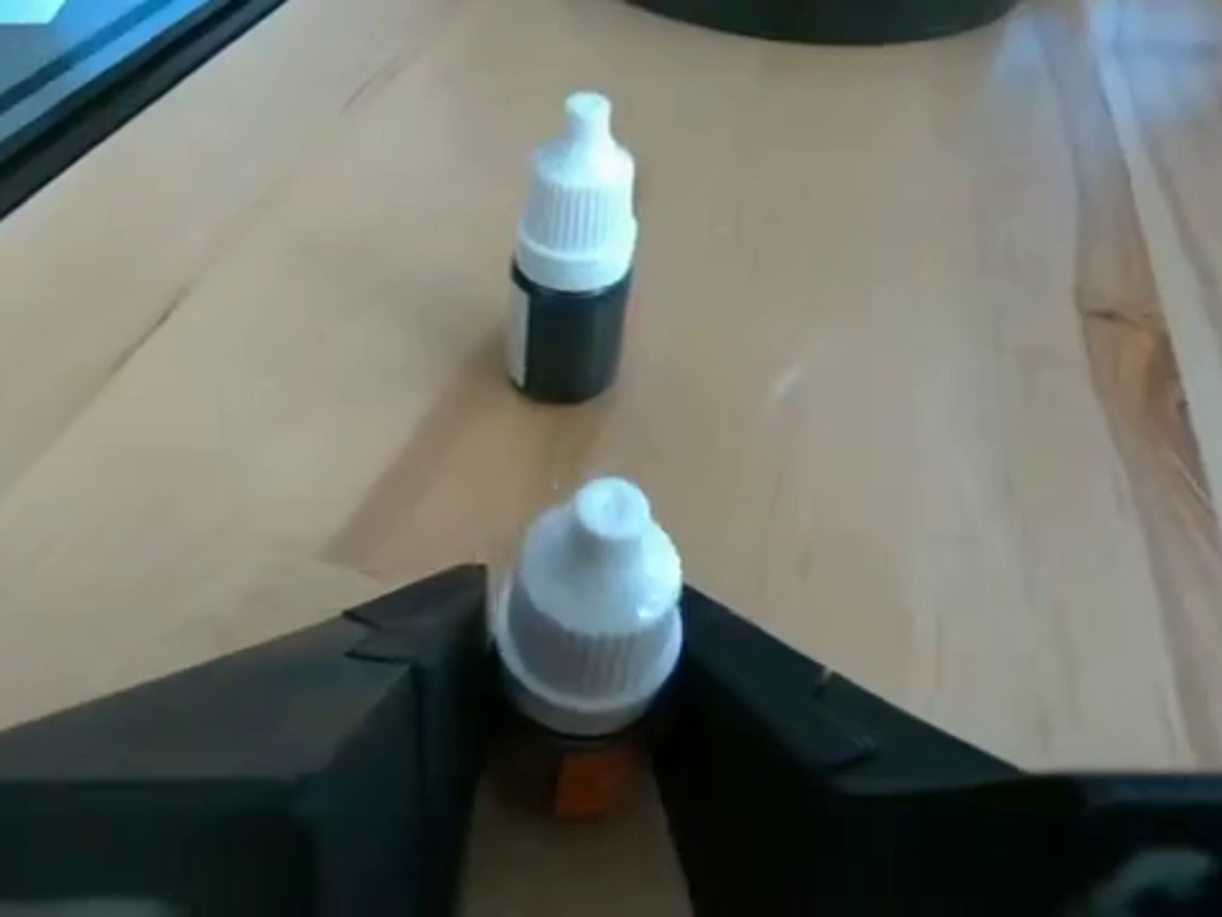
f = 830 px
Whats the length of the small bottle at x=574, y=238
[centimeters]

4.6 cm.

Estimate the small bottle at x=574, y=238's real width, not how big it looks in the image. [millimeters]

17 mm.

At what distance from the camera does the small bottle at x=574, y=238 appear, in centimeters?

12.0 cm.

